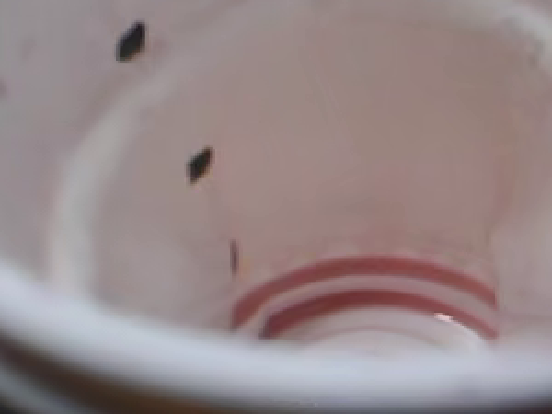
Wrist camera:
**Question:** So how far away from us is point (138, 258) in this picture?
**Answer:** 0.096 m, roughly.

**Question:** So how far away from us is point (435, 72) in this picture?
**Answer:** 0.101 m, roughly.

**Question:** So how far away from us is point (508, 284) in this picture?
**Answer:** 0.111 m, roughly.

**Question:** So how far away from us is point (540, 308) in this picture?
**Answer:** 0.100 m, roughly.

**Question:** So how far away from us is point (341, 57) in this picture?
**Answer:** 0.103 m, roughly.

